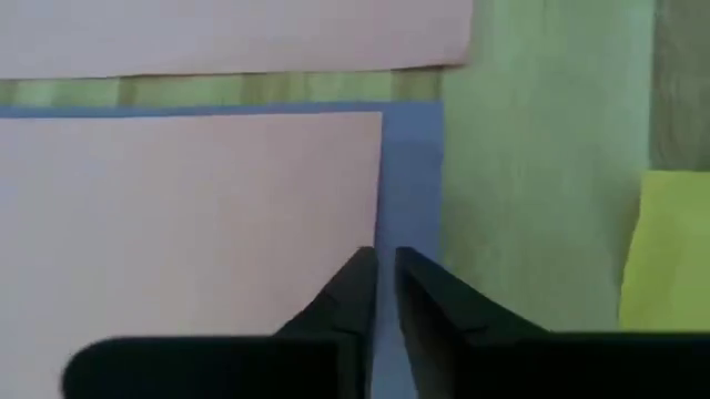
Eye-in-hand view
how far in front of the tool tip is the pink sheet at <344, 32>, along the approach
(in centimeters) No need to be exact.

8

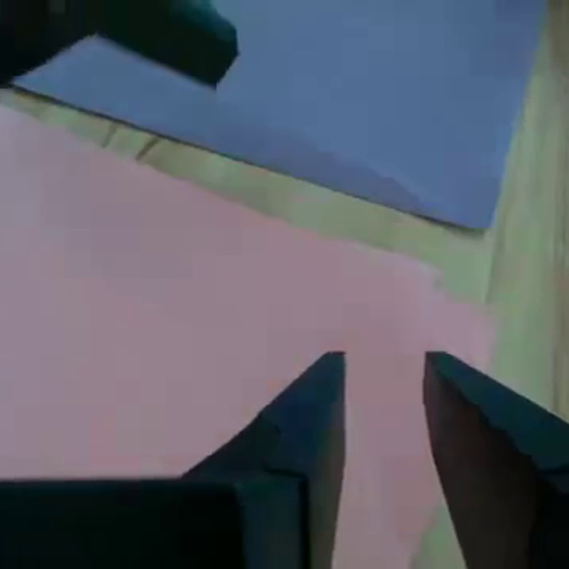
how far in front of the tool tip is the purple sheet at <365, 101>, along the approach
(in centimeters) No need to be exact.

20

